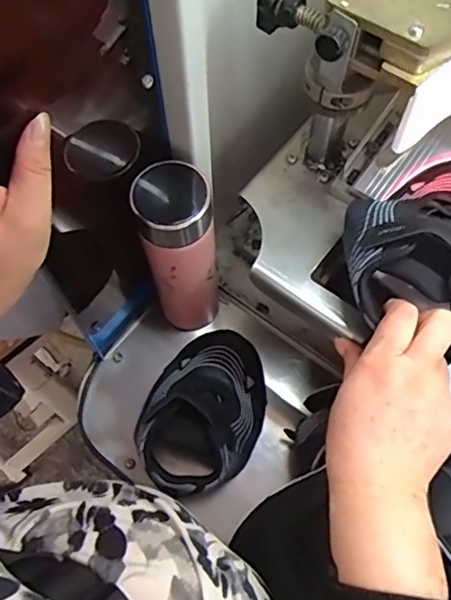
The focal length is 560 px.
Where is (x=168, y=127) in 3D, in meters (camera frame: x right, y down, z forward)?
(-0.044, -0.135, 0.433)

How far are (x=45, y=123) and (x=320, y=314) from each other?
24.9cm

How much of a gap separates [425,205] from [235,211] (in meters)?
0.31

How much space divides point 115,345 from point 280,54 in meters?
0.34

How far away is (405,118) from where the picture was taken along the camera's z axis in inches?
14.17

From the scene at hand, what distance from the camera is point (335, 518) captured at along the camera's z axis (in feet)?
1.16

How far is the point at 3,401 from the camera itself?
39.4cm

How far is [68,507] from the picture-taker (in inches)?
14.19

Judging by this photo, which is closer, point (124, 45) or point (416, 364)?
point (416, 364)

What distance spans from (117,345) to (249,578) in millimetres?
301

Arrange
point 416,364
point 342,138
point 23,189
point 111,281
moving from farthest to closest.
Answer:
point 111,281
point 342,138
point 416,364
point 23,189

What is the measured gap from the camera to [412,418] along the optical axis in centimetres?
36.2

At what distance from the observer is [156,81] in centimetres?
38.9

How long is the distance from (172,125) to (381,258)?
18.8cm

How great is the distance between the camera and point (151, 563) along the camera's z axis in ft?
1.09

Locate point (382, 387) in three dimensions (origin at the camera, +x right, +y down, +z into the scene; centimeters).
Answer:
(10.1, 5.6, 36.7)

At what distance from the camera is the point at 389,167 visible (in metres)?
0.46

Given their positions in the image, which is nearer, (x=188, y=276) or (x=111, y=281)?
(x=188, y=276)

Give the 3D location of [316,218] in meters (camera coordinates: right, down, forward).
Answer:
(0.078, -0.071, 0.481)

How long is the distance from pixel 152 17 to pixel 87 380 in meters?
0.38

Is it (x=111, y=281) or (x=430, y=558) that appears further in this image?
(x=111, y=281)

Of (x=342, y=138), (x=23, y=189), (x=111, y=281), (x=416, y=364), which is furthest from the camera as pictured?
(x=111, y=281)

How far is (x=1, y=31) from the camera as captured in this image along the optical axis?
510 mm
